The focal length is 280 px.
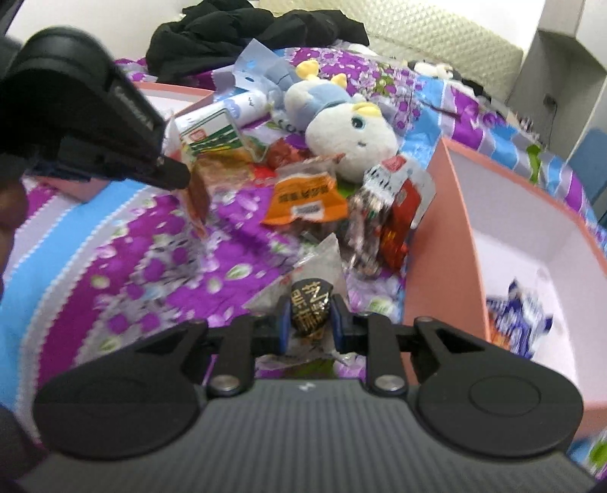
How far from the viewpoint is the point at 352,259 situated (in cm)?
30.2

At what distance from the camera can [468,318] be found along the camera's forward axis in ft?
0.455

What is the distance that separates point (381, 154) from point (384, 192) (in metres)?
0.065

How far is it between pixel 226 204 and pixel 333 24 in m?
0.840

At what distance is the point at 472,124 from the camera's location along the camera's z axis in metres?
0.560

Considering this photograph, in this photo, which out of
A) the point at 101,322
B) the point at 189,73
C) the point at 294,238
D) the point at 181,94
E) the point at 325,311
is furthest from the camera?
the point at 189,73

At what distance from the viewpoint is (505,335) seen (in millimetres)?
224

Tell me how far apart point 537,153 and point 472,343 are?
0.818 metres

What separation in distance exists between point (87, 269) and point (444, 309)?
12.28 inches

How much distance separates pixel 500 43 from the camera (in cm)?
119.9

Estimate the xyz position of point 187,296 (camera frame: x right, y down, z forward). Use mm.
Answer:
(-108, 57, 231)

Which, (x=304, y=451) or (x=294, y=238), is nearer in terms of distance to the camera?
(x=304, y=451)

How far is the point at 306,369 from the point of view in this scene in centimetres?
19.9

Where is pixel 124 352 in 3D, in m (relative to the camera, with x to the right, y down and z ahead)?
(-0.050, 0.032, 0.059)

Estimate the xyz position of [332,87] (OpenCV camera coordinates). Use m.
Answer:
(0.039, -0.233, 0.406)

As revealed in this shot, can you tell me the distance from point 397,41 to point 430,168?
5.359 ft

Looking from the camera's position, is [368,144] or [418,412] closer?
[418,412]

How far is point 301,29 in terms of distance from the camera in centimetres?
57.6

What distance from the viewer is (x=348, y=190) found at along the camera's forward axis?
38.5 centimetres

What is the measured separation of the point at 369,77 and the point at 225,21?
1.461 feet

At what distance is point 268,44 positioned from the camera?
582 mm

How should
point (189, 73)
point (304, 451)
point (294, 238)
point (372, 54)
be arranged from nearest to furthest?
point (304, 451) → point (294, 238) → point (189, 73) → point (372, 54)
